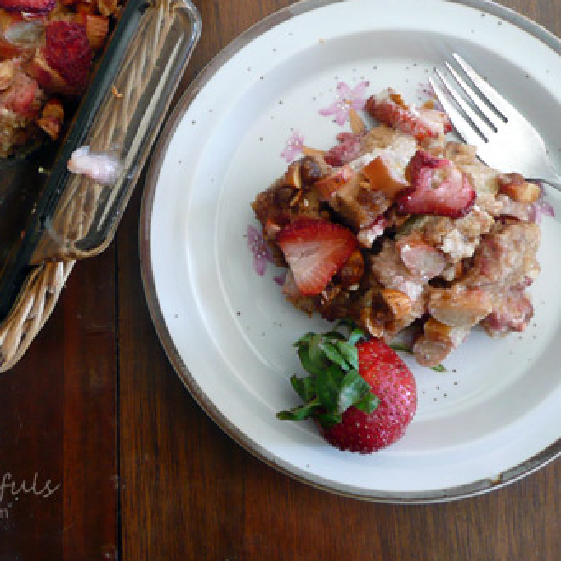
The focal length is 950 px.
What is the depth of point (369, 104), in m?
0.340
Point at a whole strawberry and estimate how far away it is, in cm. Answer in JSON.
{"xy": [354, 390], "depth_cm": 30.3}
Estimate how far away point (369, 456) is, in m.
0.324
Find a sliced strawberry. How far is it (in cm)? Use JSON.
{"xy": [315, 252], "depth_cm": 31.7}
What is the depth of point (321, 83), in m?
0.346
